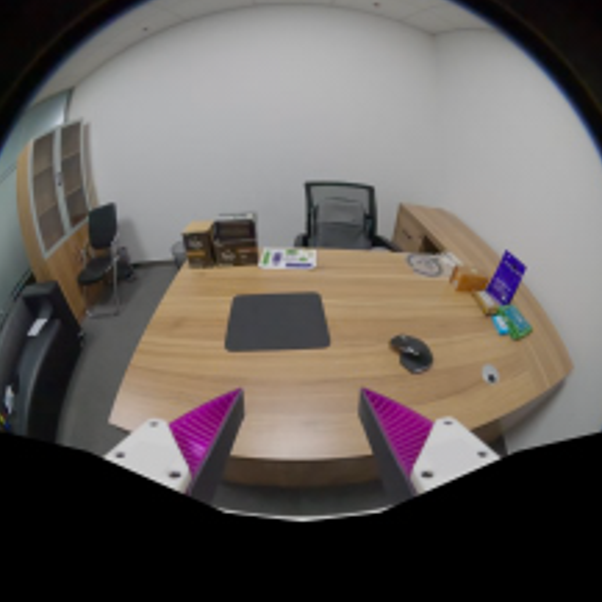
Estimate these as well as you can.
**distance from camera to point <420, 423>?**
10.2 cm

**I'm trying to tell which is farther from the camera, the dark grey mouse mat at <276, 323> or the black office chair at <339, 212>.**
the black office chair

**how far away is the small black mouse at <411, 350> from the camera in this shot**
51.0 cm

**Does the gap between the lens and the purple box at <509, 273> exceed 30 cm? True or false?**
true

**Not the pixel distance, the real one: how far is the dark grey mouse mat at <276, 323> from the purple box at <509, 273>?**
86.7 cm

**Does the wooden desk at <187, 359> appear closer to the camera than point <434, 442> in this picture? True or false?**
false

